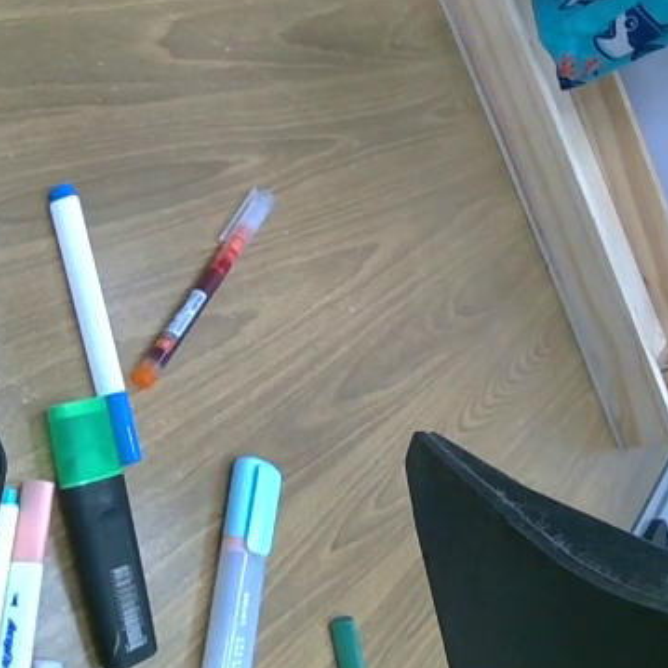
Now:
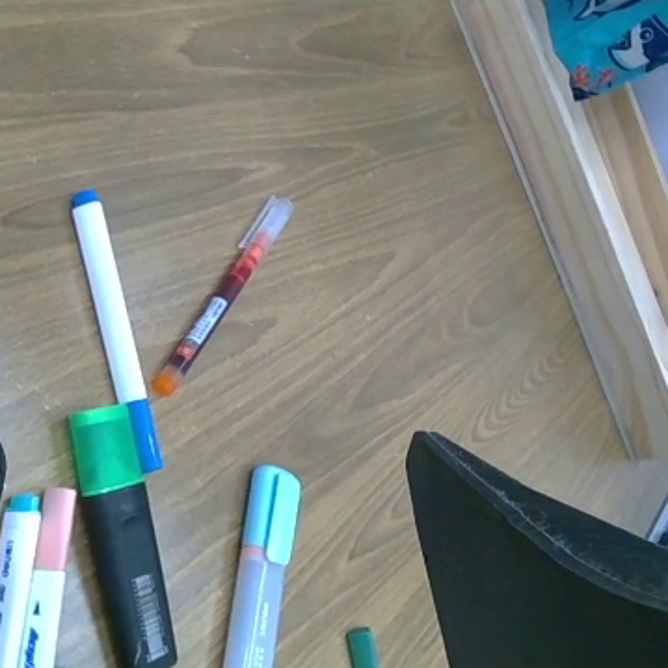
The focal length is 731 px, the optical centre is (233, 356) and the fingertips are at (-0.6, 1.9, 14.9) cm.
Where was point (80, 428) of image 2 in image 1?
[58, 421]
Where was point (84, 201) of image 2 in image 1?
[61, 196]
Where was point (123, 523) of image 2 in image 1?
[102, 515]
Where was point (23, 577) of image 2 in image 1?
[0, 569]
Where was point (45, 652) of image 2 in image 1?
[23, 642]
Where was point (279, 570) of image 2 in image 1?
[260, 561]
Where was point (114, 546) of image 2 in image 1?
[93, 537]
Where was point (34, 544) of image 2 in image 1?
[11, 536]
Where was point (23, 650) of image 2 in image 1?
[1, 641]
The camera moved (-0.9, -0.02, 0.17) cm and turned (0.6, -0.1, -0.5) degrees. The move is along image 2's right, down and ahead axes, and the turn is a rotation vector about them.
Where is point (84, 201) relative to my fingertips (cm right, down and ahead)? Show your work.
Match in image 1: (61, 196)
Lens distortion: small
Corrected for the turn = (61, 196) rotated by (-0.6, 0.1, 0.5) degrees = (64, 203)
Disparity in x = 64 - 84 = -20 px
Pixels from centre = 64 - 233 = -169 px
Depth = (focal length · move right - pixels from centre · move ahead) / disparity = (731 · (-0.9) - (-169) · 0.17) / (-20) = (-657.9 - (-28.73)) / (-20) = -629.17 / (-20) = 31.5 cm
Right of the camera = (x - centre x) · depth / focal length = (84 - 233) · 31.5 / 731 = -6.4 cm
Down from the camera = (y - centre y) · depth / focal length = (201 - 356) · 31.5 / 731 = -6.7 cm
Offset = (right, down, depth) - fingertips = (-6.4, -6.7, 31.5) - (-0.6, 1.9, 14.9) = (-5.8, -8.6, 16.6) cm
Between the fingers? no
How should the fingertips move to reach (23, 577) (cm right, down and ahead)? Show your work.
Match in image 1: (0, 569)
Lens distortion: small
Corrected for the turn = (0, 569) rotated by (-0.6, 0.1, 0.5) degrees = (-1, 575)
Disparity in x = -1 - 23 = -24 px
Pixels from centre = -1 - 233 = -234 px
Depth = (focal length · move right - pixels from centre · move ahead) / disparity = (731 · (-0.9) - (-234) · 0.17) / (-24) = (-657.9 - (-39.78)) / (-24) = -618.12 / (-24) = 25.8 cm
Right of the camera = (x - centre x) · depth / focal length = (23 - 233) · 25.8 / 731 = -7.4 cm
Down from the camera = (y - centre y) · depth / focal length = (577 - 356) · 25.8 / 731 = 7.8 cm
Offset = (right, down, depth) - fingertips = (-7.4, 7.8, 25.8) - (-0.6, 1.9, 14.9) = (-6.8, 5.9, 10.9) cm
Between the fingers? no
